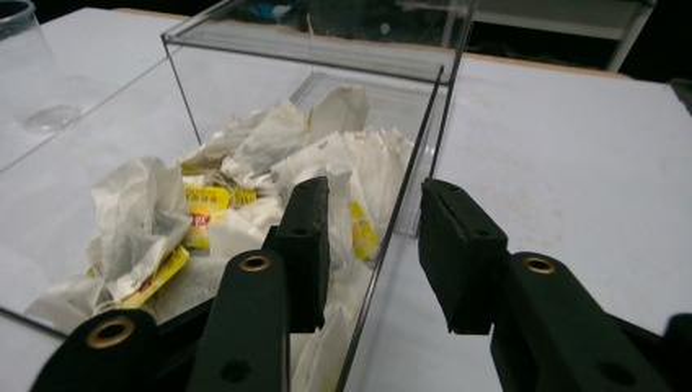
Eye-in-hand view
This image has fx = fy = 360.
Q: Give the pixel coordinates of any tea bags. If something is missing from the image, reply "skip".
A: [242, 172]
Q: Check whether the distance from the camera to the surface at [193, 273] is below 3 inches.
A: no
